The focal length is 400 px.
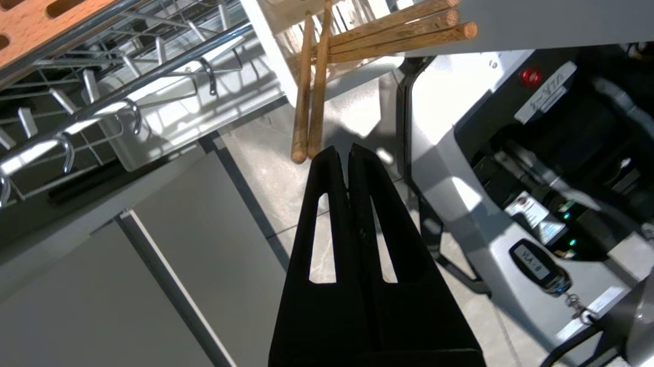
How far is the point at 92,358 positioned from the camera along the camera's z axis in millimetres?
343

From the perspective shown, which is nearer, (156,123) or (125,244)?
(125,244)

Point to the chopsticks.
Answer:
(309,82)

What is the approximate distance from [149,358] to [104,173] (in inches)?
16.78

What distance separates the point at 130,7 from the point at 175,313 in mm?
341

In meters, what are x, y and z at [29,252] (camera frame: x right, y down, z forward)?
(-0.257, 0.059, 0.337)

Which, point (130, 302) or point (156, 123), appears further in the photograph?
point (156, 123)

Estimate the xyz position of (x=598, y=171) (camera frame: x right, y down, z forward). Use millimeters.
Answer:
(427, -19, 647)

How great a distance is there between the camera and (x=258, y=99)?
69.3 centimetres

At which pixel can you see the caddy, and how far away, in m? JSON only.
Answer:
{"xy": [256, 9], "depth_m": 0.236}

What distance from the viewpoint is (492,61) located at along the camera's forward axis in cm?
55.6

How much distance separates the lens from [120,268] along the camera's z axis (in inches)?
16.58

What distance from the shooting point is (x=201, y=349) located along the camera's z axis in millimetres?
467

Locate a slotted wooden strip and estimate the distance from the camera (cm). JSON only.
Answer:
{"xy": [13, 22], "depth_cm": 24.4}

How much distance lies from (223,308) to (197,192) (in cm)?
20.3

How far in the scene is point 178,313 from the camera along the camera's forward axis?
0.464 meters

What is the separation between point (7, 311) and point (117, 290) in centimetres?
11.1

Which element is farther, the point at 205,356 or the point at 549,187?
the point at 549,187

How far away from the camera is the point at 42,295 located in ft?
1.079

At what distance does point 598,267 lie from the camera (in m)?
0.646
